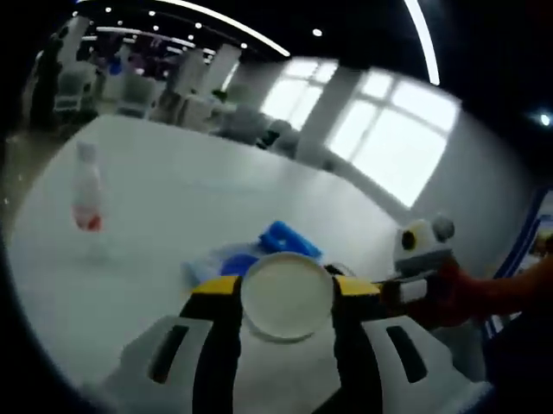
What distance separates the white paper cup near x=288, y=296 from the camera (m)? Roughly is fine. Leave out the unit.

0.09

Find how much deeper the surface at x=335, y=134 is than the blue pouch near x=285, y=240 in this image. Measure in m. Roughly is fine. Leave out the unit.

2.33

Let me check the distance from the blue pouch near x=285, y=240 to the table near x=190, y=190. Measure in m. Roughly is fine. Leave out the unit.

0.28

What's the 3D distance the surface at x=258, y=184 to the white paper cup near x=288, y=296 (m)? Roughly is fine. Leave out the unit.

0.63

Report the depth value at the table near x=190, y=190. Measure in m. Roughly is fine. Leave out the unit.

0.44

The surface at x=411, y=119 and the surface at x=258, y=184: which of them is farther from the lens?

surface at x=411, y=119

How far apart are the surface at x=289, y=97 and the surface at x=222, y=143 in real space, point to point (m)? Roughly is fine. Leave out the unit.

3.23

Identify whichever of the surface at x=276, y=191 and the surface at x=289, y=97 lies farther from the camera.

surface at x=289, y=97

